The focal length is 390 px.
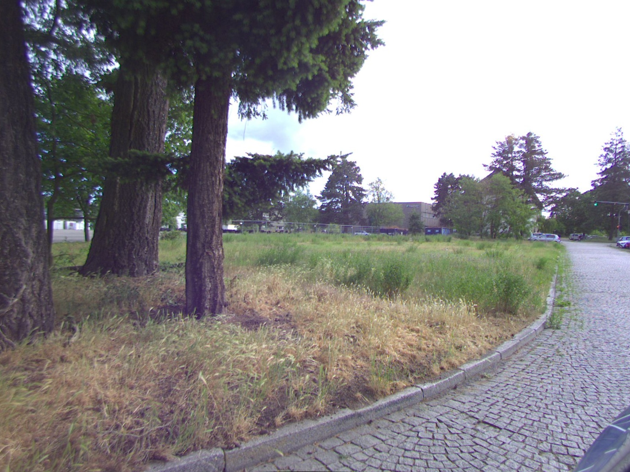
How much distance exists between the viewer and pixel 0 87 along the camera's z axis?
3006 mm

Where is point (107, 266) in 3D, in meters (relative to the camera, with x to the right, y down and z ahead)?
(-3.31, 0.46, 6.15)

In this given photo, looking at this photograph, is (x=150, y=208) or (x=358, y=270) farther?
(x=358, y=270)

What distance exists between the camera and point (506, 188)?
58.7 meters

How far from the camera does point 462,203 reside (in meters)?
60.3

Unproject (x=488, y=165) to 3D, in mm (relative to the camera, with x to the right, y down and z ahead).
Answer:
(35089, -13728, 80058)

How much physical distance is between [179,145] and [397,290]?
834 inches

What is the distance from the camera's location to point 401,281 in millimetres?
8825

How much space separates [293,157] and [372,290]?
14.2ft

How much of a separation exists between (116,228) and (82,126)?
3.15 m

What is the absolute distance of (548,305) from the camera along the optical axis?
807 centimetres

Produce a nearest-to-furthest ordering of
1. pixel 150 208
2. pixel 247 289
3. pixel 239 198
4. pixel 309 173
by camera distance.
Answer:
pixel 239 198, pixel 309 173, pixel 247 289, pixel 150 208

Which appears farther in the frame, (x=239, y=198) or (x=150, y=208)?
(x=150, y=208)

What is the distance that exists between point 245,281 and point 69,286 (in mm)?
2761

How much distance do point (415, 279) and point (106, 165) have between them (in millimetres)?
7781

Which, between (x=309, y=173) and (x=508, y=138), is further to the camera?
(x=508, y=138)

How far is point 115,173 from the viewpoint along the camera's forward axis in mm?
5109

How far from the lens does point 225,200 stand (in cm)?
502

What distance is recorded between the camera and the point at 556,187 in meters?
77.5

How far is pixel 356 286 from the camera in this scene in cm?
863

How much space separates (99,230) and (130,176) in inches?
63.3

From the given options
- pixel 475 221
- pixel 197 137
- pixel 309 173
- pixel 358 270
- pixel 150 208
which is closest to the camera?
pixel 197 137

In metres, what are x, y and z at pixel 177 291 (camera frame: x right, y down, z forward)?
(-1.90, 0.74, 5.37)
